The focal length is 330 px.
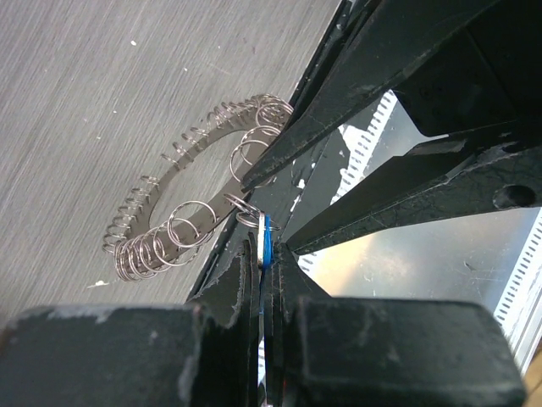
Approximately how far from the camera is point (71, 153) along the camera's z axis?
0.365 m

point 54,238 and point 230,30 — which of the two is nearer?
point 54,238

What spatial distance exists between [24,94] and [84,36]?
0.088 m

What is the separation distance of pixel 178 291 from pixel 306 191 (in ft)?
0.677

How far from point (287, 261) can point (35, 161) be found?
36.3 centimetres

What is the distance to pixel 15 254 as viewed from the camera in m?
0.358

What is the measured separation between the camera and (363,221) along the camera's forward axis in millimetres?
117

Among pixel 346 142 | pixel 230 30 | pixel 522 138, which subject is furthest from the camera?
pixel 346 142

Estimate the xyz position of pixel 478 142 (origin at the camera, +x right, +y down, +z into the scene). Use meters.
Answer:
(0.067, -0.020, 0.107)

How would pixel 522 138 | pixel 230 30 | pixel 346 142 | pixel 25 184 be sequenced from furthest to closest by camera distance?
pixel 346 142
pixel 230 30
pixel 25 184
pixel 522 138

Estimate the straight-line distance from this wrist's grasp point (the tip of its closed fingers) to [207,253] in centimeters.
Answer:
28.1

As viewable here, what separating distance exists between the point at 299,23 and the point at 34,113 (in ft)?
1.076

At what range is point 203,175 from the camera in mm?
407

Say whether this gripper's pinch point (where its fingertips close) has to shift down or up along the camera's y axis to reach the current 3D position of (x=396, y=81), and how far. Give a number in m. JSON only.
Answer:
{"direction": "up", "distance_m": 0.053}

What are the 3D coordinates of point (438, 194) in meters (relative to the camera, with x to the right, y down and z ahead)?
(0.051, -0.003, 0.101)

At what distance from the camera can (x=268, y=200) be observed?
1.415ft

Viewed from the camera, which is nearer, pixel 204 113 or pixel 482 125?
pixel 482 125

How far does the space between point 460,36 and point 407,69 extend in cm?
3.0

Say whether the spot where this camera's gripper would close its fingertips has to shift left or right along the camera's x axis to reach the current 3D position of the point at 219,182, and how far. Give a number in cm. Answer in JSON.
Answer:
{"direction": "left", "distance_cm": 6.1}

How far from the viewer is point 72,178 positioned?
36.7cm

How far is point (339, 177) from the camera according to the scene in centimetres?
45.4

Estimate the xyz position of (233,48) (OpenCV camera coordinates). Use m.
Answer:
(-0.047, -0.191, 0.404)

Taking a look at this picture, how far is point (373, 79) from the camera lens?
9.4cm

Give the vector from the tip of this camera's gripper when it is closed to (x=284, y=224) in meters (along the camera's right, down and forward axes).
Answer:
(0.021, 0.007, 0.290)

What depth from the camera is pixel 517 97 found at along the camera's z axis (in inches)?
3.94

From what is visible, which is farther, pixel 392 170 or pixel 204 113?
pixel 204 113

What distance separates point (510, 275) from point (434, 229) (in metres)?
0.185
